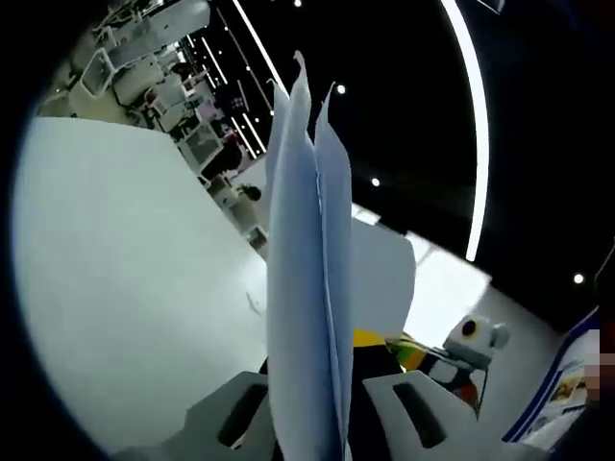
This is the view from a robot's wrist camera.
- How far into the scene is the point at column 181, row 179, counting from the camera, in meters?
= 0.465
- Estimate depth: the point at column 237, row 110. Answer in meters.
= 2.297
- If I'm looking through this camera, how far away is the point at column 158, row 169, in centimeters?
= 31.3
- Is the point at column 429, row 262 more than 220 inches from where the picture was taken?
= no
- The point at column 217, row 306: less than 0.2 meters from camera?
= no
